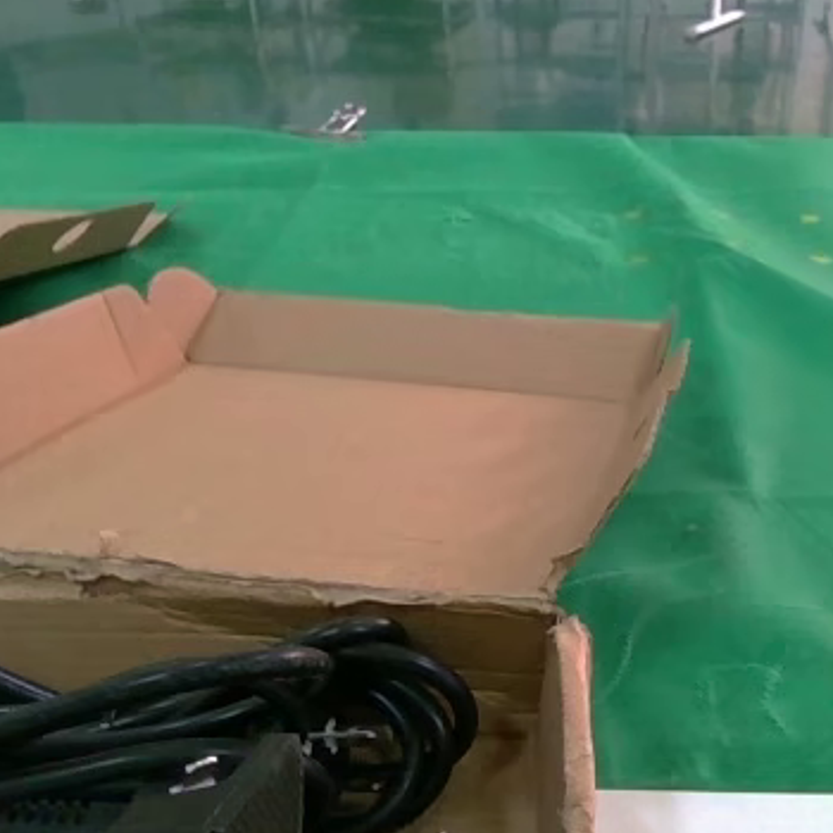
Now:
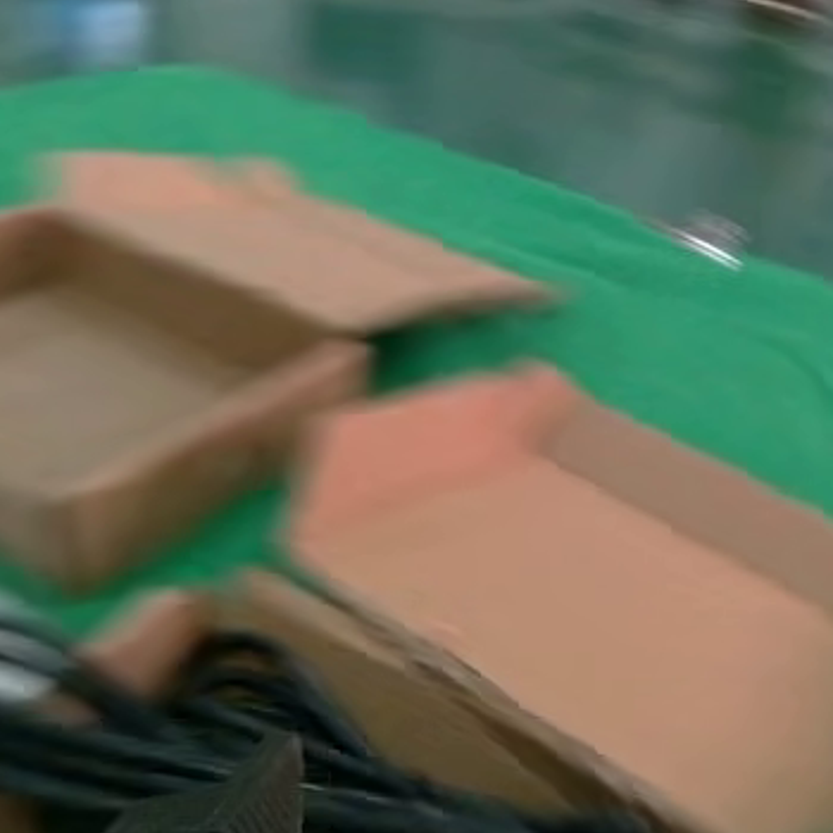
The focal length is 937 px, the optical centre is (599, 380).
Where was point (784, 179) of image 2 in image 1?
[439, 107]
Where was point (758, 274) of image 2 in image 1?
[402, 144]
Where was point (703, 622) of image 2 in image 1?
[413, 442]
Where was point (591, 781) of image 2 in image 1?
[315, 612]
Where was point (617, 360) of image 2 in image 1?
[267, 256]
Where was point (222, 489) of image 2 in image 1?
out of view
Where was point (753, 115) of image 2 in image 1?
[389, 56]
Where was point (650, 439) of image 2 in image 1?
[315, 305]
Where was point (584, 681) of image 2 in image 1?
[289, 531]
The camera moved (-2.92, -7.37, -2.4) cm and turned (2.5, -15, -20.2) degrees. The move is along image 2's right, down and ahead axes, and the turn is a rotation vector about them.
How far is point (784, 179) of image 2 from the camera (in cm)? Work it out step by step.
Same point in image 1: (439, 107)
Lens distortion: small
Without the rotation = (439, 107) rotated by (-2.5, 15, 20.2) degrees = (778, 154)
Disparity in y = 154 - 179 = -25 px
Pixels from centre = 154 - 380 = -226 px
Depth = (focal length * move down - pixels from centre * move ahead) / disparity = (937 * (-7.37) - (-226) * (-2.4)) / (-25) = (-6905.69 - 542.4) / (-25) = -7448.09 / (-25) = 297.9 cm
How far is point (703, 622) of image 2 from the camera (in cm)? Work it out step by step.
Same point in image 1: (413, 442)
Lens distortion: small
Without the rotation = (413, 442) rotated by (-2.5, 15, 20.2) degrees = (639, 457)
Disparity in y = 457 - 622 = -165 px
Pixels from centre = 457 - 380 = 77 px
Depth = (focal length * move down - pixels from centre * move ahead) / disparity = (937 * (-7.37) - 77 * (-2.4)) / (-165) = (-6905.69 - (-184.8)) / (-165) = -6720.89 / (-165) = 40.7 cm
